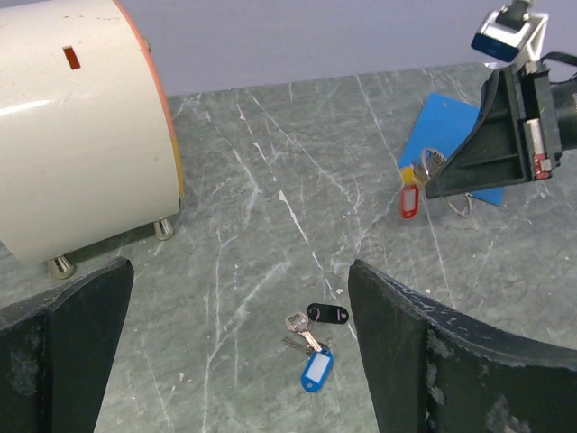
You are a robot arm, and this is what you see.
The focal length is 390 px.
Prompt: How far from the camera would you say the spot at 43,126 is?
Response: about 290 millimetres

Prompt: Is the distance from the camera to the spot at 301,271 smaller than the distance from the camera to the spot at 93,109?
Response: no

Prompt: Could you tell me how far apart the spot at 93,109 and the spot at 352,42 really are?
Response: about 591 millimetres

